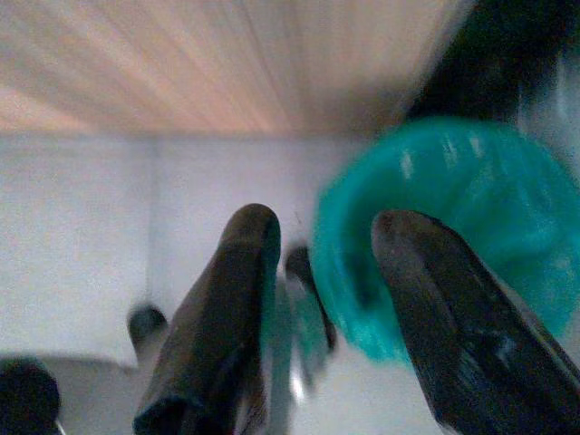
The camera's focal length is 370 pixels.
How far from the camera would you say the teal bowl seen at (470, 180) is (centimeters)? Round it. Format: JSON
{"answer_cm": 38}
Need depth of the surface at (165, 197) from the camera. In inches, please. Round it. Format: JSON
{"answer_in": 26}
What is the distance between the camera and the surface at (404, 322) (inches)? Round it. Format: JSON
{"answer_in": 3}
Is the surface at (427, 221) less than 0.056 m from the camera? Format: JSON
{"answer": false}
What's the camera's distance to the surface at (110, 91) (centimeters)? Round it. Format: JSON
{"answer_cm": 49}
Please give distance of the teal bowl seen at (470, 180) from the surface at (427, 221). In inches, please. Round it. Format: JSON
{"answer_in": 13}
